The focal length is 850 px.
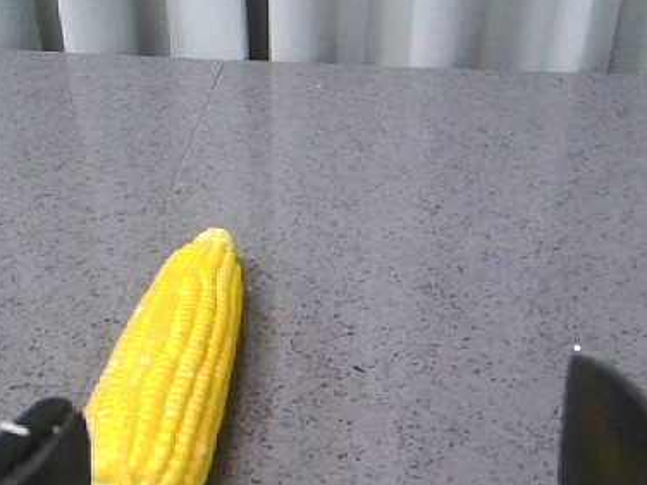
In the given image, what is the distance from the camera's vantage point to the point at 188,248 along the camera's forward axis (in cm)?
41.1

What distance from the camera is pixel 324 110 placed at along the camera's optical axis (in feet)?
2.05

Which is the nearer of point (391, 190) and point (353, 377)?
point (353, 377)

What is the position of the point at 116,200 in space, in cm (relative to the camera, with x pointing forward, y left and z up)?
(51.7, 12.7, 2.6)

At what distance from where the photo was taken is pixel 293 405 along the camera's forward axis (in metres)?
0.38

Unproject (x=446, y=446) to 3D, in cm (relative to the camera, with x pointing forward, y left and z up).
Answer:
(36.1, -5.2, -8.6)

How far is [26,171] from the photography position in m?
0.54

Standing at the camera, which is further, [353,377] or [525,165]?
[525,165]

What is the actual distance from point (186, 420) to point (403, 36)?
0.46 metres

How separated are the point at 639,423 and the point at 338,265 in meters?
0.37

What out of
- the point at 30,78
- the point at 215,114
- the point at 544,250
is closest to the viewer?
the point at 544,250

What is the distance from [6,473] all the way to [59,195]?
1.484 ft

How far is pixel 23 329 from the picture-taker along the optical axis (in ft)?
1.37

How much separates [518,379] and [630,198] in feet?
0.62

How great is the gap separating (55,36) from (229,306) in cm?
43.9

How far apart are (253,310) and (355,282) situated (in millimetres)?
58

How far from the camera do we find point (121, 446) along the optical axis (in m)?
0.30

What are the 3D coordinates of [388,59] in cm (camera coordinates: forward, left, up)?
(70.2, -5.4, 15.2)

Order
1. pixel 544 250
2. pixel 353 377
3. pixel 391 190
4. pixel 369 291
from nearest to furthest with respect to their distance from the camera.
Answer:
pixel 353 377 → pixel 369 291 → pixel 544 250 → pixel 391 190

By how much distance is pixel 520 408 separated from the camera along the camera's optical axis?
38.0cm

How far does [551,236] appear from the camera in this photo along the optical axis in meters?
0.49

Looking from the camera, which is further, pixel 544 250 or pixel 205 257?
pixel 544 250

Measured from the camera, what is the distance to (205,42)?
697 millimetres
